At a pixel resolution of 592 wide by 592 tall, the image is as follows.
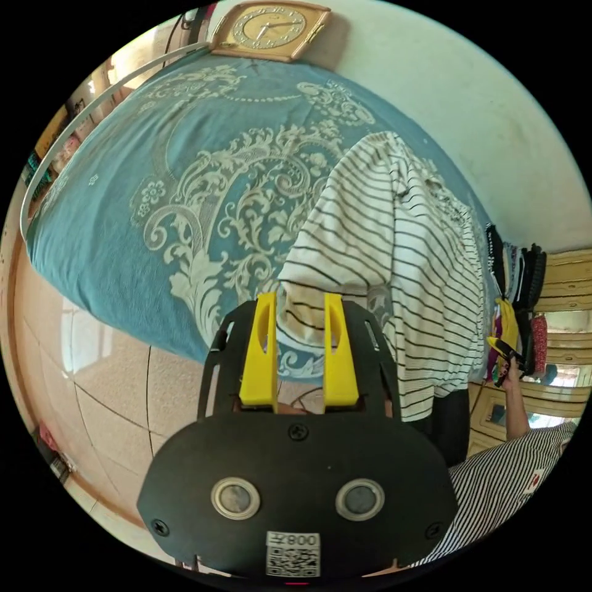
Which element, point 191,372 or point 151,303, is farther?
point 191,372

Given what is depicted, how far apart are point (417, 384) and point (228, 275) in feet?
1.217

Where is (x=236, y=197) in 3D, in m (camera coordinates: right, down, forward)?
(-0.082, -0.137, 0.194)

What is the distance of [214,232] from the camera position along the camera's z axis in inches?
7.31

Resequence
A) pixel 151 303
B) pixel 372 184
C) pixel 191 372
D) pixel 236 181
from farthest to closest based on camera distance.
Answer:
pixel 191 372, pixel 372 184, pixel 236 181, pixel 151 303

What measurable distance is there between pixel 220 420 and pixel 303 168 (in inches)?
12.32

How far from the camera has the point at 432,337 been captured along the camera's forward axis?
10.89 inches

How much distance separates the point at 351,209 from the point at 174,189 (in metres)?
0.262

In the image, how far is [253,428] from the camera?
4.7 centimetres

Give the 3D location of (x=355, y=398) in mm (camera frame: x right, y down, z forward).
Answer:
(23, 39, 61)

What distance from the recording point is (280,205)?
8.42 inches

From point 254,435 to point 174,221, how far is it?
0.236m

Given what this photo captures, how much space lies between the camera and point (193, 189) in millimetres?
177

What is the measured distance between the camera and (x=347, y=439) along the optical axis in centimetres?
4.4

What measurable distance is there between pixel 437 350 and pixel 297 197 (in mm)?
388

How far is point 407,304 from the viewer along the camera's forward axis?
9.95 inches

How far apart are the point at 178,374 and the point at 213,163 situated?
2.674 ft

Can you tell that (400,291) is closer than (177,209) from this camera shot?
No

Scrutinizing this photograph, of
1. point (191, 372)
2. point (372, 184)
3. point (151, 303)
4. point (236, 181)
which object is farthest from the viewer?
point (191, 372)

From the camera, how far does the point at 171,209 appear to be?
167mm

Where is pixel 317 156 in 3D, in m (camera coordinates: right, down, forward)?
(0.032, -0.251, 0.236)

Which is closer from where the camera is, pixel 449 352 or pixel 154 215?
pixel 154 215

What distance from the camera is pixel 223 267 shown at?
0.188 meters
